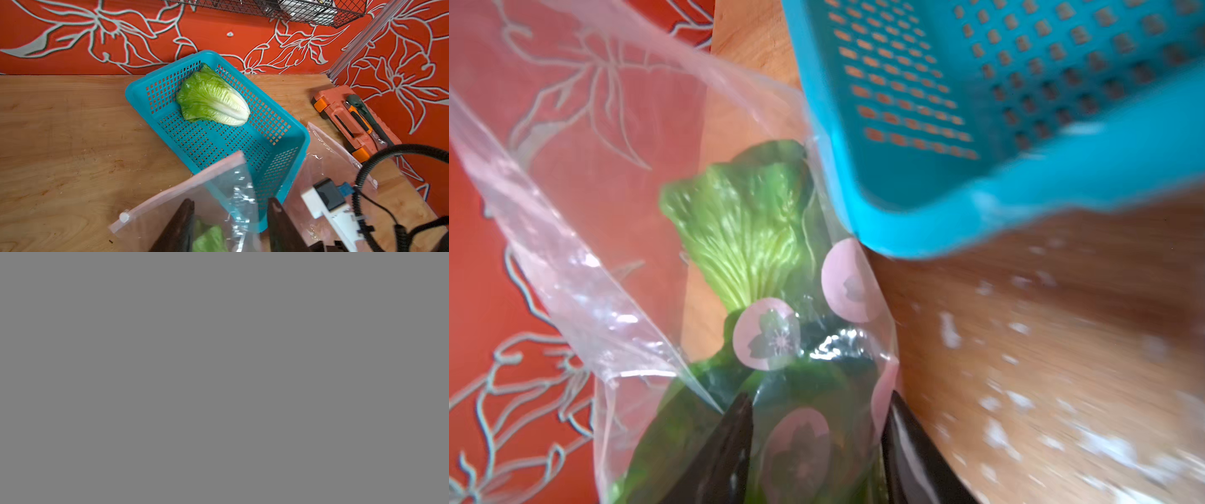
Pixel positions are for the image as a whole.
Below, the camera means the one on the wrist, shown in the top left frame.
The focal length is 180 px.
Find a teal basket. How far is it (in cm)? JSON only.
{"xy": [129, 92], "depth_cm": 34.5}
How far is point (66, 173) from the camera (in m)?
0.329
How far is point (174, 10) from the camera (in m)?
0.428
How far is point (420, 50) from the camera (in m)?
0.597
